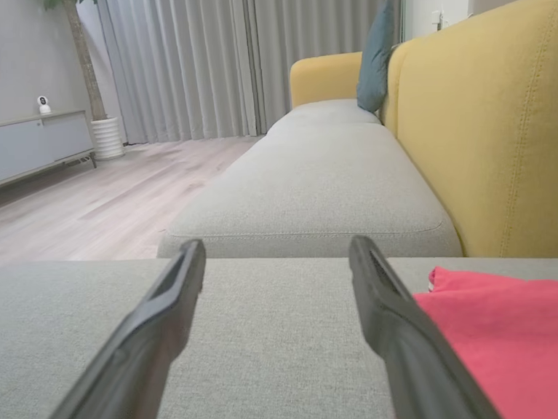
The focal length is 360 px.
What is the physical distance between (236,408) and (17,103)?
3279 mm

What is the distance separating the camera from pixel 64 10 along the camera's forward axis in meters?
3.17

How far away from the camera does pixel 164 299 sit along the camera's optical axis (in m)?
0.09

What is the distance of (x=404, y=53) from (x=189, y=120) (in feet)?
9.48

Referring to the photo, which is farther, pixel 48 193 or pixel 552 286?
pixel 48 193

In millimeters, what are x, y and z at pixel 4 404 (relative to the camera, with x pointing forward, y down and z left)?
(265, 153, 215)

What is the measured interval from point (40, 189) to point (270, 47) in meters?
2.43

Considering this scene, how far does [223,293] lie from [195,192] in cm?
175.9

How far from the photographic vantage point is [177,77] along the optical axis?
3.83 meters

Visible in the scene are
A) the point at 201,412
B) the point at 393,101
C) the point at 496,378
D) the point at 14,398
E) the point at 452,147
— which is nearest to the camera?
the point at 496,378

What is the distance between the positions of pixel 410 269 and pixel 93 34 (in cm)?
416.1

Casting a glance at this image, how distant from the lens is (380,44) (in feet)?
5.57

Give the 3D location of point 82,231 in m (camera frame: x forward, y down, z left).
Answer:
(1.675, 0.103, 0.933)

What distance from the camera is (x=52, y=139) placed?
2.62m

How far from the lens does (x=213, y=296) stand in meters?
0.38

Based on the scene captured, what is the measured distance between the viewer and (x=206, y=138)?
3987mm

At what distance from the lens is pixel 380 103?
5.901 feet

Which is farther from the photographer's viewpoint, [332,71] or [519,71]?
[332,71]

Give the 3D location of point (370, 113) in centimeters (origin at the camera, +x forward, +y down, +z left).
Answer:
(191.8, -50.8, -48.3)

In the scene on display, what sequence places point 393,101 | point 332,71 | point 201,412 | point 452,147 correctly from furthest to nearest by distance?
point 332,71 > point 393,101 > point 452,147 > point 201,412

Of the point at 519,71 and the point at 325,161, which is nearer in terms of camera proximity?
the point at 519,71

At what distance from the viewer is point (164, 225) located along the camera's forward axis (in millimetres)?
1638

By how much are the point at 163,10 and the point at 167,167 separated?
1.89 meters
